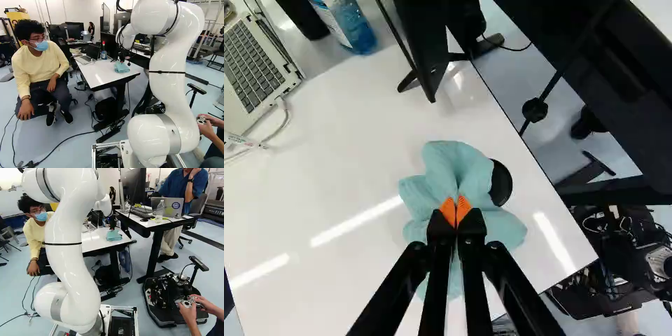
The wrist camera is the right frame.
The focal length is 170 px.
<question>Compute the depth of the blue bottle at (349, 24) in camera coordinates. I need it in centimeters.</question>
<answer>29.3 centimeters</answer>
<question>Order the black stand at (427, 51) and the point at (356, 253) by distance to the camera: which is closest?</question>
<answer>The black stand at (427, 51)</answer>
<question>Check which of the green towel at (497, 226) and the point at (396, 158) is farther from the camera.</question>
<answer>The point at (396, 158)</answer>
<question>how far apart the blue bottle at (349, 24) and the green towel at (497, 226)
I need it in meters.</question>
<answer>0.417 meters</answer>
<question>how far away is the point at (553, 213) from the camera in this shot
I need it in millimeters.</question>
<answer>276 millimeters</answer>
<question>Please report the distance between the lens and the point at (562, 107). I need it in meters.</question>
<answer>1.112 meters</answer>
